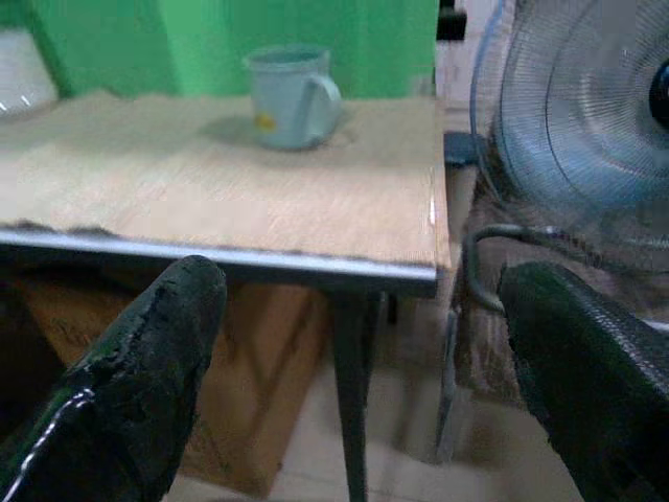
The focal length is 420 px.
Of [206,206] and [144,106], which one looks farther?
[144,106]

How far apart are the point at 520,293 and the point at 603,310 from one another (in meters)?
0.019

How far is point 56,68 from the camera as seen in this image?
581 mm

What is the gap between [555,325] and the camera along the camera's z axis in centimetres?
7.6

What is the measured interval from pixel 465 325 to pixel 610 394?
58.2cm

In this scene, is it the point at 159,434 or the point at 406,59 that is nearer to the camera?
the point at 159,434

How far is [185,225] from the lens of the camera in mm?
309

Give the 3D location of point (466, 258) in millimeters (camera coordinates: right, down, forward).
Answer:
(216, 22, 686)

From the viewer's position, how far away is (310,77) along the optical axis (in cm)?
36.6

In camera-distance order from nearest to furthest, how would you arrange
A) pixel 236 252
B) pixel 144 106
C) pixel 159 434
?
1. pixel 159 434
2. pixel 236 252
3. pixel 144 106

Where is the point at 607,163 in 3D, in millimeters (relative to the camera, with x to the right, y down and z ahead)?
(340, -101, 520)

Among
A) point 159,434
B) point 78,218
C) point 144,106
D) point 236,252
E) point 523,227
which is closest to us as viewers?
point 159,434

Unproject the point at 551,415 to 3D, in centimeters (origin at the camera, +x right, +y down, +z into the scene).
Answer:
(4.1, 3.2, 7.8)

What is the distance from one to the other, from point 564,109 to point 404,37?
21.4 cm

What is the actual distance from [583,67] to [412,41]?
0.199 metres

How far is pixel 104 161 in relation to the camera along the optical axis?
1.365ft

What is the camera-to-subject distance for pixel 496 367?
0.587 metres

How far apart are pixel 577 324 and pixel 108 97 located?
26.49 inches

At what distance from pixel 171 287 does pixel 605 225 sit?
0.682 meters

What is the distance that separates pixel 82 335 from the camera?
0.602 meters

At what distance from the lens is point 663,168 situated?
0.492 metres

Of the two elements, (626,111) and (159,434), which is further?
(626,111)

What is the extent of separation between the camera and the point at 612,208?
574 mm
